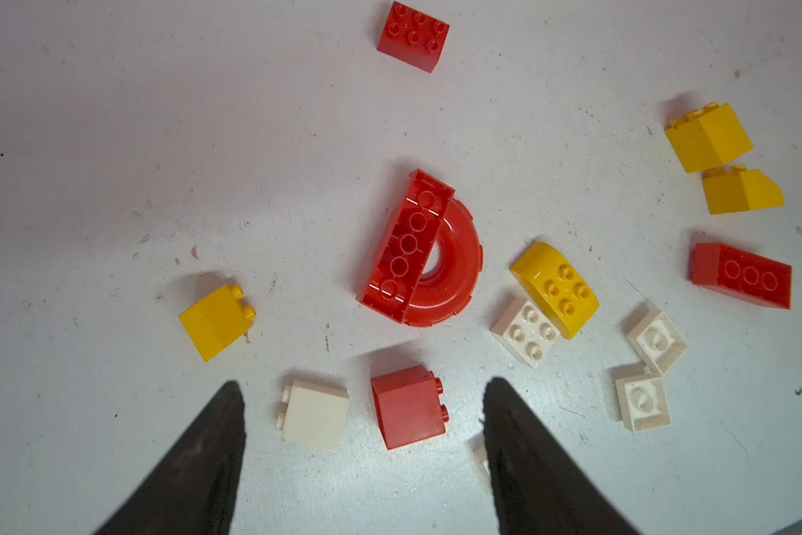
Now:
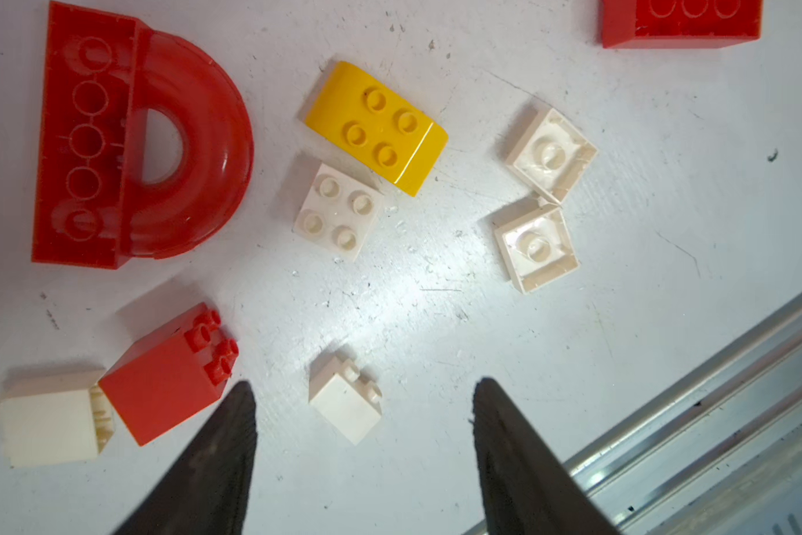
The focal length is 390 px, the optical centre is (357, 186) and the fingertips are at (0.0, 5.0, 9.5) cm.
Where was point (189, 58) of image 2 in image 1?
[461, 214]
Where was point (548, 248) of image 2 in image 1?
[651, 404]
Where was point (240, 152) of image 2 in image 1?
[474, 276]
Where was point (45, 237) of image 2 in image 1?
[371, 290]
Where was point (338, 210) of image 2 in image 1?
[533, 331]
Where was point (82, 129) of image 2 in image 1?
[408, 237]
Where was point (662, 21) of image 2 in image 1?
[732, 280]
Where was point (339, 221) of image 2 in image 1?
[532, 339]
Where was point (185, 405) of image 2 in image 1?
[424, 429]
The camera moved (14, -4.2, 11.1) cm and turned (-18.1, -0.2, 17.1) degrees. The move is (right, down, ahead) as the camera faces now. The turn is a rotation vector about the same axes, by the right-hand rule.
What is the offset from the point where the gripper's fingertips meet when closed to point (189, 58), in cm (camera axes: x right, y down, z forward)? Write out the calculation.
Match in image 1: (461, 214)
Lens distortion: small
Corrected for the turn = (461, 214) rotated by (18.1, 0.2, -17.1) degrees = (452, 57)
Shift in x = 452 - 189 = 263 px
Pixels from centre = 452 - 357 = 95 px
Depth = (focal length * move right - pixels from centre * move ahead) / shift = (390 * 14 - 95 * 11.1) / 263 = (5460 - 1054.5) / 263 = 4405.5 / 263 = 16.8 cm
Right of the camera: about -7.3 cm
Down from the camera: about -5.2 cm
Offset = (right, down, depth) - fingertips = (-7.3, -5.2, 16.8) - (0.0, 5.0, 9.5) = (-7.3, -10.2, 7.3) cm
If I closed now, would that point be between the fingertips? no
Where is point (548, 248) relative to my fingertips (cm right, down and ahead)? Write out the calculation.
Match in image 1: (651, 404)
Lens distortion: small
Corrected for the turn = (651, 404) rotated by (18.1, 0.2, -17.1) degrees = (659, 180)
Shift in x = 659 - 548 = 111 px
Pixels from centre = 659 - 357 = 302 px
Depth = (focal length * move right - pixels from centre * move ahead) / shift = (390 * 14 - 302 * 11.1) / 111 = (5460 - 3352.2) / 111 = 2107.8 / 111 = 19.0 cm
Right of the camera: about 9.3 cm
Down from the camera: about 2.8 cm
Offset = (right, down, depth) - fingertips = (9.3, 2.8, 19.0) - (0.0, 5.0, 9.5) = (9.3, -2.2, 9.5) cm
If I closed now, would that point be between the fingertips? no
